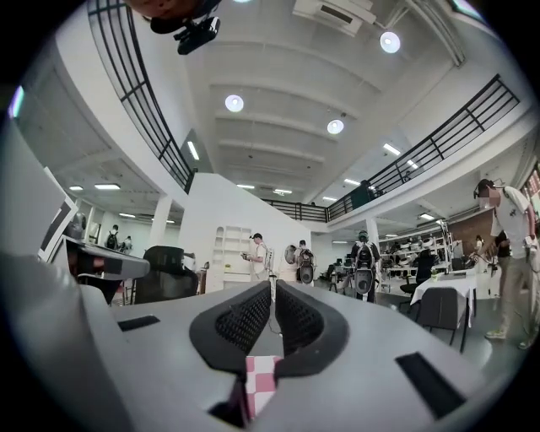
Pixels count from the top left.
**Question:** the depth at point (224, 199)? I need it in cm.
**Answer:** Maybe 389.5 cm.

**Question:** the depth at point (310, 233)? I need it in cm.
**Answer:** Maybe 439.7 cm.

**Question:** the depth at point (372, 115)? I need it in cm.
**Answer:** Maybe 346.7 cm.

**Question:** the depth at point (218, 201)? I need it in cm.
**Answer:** Maybe 384.0 cm.

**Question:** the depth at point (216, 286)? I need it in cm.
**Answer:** Maybe 272.2 cm.

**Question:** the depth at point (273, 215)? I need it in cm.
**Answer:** Maybe 414.4 cm.

